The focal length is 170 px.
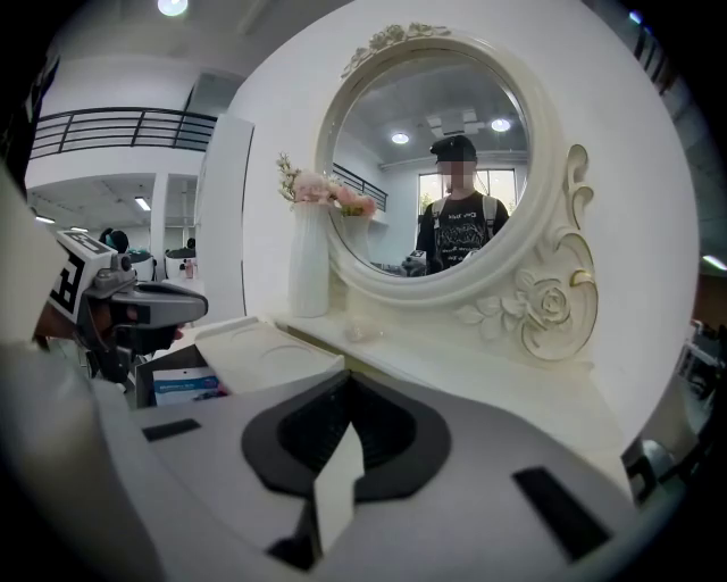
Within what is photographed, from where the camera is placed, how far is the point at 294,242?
0.33 m

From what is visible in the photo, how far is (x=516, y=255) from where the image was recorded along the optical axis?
0.17 meters

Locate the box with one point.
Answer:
(147, 391)

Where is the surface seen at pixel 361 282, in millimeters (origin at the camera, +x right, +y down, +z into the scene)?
(9, -19, 341)

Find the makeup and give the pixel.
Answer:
[183, 384]

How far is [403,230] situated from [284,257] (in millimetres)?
4560

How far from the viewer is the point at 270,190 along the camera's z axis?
594 mm

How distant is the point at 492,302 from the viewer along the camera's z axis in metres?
0.21

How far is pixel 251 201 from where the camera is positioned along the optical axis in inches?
30.83

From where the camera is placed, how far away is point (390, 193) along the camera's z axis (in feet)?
14.98

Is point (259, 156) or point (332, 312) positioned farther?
point (259, 156)

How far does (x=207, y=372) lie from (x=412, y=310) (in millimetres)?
382

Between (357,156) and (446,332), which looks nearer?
(446,332)

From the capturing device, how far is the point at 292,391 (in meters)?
0.08

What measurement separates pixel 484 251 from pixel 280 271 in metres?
0.60

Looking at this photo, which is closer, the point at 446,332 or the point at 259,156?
the point at 446,332

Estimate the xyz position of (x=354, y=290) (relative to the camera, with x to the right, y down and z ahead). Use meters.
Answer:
(-0.005, -0.004, 0.366)

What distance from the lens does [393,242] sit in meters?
4.78

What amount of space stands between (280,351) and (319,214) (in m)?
0.27
